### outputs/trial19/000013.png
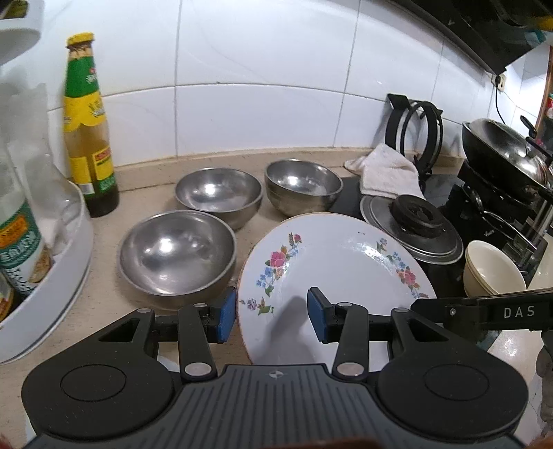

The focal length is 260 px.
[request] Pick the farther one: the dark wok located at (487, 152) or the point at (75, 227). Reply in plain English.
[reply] Between the dark wok located at (487, 152) and the point at (75, 227), the more distant from the lens is the dark wok located at (487, 152).
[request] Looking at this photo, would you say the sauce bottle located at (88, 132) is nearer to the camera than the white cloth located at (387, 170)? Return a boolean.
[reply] True
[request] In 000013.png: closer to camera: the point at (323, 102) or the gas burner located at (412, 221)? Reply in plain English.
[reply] In the depth comparison of the point at (323, 102) and the gas burner located at (412, 221), the closer one is the gas burner located at (412, 221).
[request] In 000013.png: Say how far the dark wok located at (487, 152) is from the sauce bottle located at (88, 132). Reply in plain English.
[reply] The distance of the dark wok located at (487, 152) from the sauce bottle located at (88, 132) is about 76.2 centimetres.
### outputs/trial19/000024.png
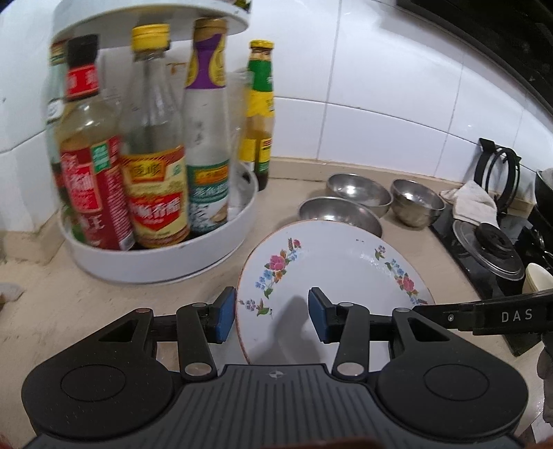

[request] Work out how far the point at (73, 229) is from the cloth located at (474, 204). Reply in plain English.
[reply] Measured point to point, the point at (73, 229) and the cloth located at (474, 204) are 79.7 centimetres apart.
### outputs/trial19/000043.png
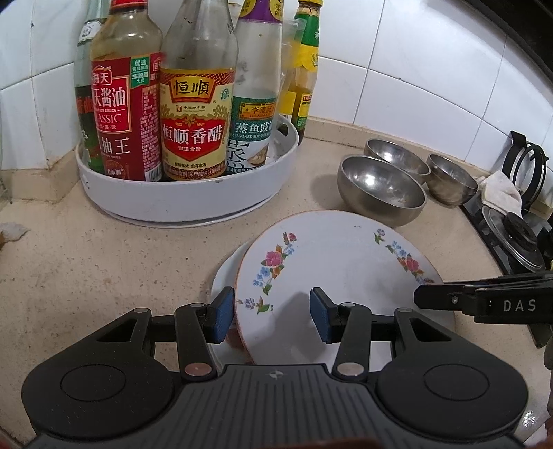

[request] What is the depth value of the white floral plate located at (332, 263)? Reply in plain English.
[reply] From where the picture was taken, the white floral plate located at (332, 263) is about 19.6 centimetres away.
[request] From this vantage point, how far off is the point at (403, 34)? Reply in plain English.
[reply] The estimated depth of the point at (403, 34) from the camera is 33.8 centimetres.
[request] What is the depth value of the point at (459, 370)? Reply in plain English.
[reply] In camera coordinates, the point at (459, 370) has a depth of 5.0 centimetres.
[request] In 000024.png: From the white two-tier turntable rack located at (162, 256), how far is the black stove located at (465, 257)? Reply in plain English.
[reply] The 3D distance between the white two-tier turntable rack located at (162, 256) and the black stove located at (465, 257) comes to 46.8 centimetres.
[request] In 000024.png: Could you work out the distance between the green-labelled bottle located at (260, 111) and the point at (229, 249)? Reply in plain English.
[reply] In the real scene, the green-labelled bottle located at (260, 111) and the point at (229, 249) are separated by 22.8 centimetres, point to point.
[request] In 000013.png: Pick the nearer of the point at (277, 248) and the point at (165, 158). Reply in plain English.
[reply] Looking at the point at (277, 248) and the point at (165, 158), the camera sits closer to the point at (277, 248).
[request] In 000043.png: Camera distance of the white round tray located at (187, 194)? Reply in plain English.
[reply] Relative to the camera, the white round tray located at (187, 194) sits at a depth of 21.7 centimetres.
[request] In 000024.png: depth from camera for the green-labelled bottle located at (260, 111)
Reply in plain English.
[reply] By my estimate, the green-labelled bottle located at (260, 111) is 37.9 centimetres from the camera.
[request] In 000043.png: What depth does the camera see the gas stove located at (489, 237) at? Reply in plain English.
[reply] The z-distance from the camera to the gas stove located at (489, 237) is 33.6 centimetres.
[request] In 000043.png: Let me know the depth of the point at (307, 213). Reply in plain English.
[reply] The depth of the point at (307, 213) is 20.4 centimetres.
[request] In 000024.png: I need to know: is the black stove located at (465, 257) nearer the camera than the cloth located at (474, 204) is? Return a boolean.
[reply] True
